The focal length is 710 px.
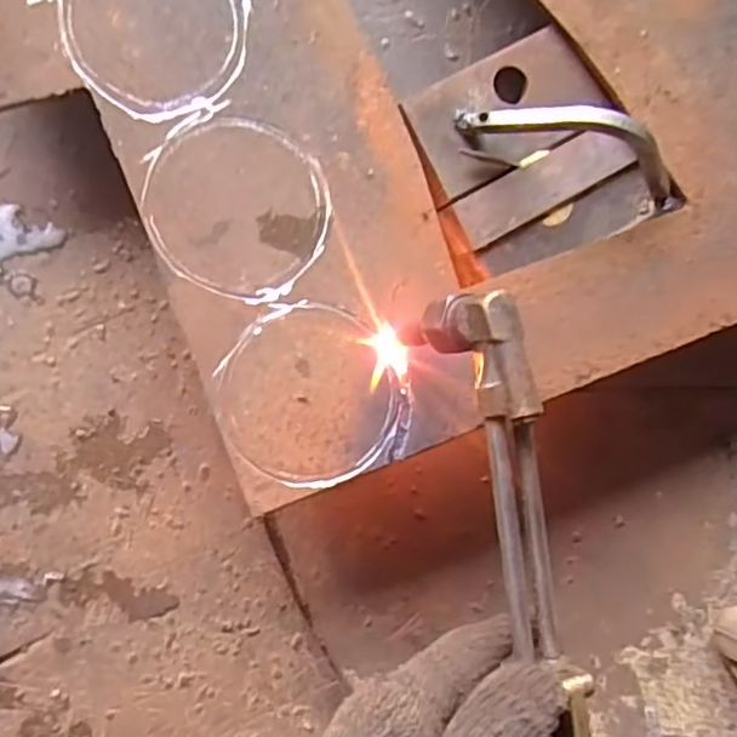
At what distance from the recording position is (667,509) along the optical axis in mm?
482

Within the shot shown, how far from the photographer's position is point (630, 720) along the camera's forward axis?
1.540 feet

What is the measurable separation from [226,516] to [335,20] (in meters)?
0.280

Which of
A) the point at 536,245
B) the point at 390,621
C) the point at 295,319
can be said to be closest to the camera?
the point at 295,319

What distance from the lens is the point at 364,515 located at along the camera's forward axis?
443mm

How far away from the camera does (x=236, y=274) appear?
1.192 ft

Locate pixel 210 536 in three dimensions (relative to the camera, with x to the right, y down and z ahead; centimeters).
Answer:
(-9.2, 9.7, 41.3)

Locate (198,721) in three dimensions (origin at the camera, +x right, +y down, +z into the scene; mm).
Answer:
(-97, 202, 409)

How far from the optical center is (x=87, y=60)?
13.88 inches

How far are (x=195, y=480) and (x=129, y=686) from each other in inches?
4.70

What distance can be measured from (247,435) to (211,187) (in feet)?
0.417

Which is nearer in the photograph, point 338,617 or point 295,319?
point 295,319

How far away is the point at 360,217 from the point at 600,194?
14.4 cm

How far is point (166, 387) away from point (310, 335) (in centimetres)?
9.9

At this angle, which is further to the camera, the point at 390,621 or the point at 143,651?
the point at 390,621

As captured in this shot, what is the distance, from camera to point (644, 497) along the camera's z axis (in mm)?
478

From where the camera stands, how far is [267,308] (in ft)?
1.201

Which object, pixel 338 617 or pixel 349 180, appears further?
pixel 338 617

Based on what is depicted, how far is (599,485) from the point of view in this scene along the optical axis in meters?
0.469

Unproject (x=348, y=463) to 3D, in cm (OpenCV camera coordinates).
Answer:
(-1.0, 4.9, 37.0)

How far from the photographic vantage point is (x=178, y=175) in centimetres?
35.9

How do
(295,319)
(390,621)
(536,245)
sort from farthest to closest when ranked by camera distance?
(390,621), (536,245), (295,319)

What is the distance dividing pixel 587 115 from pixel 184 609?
347 millimetres
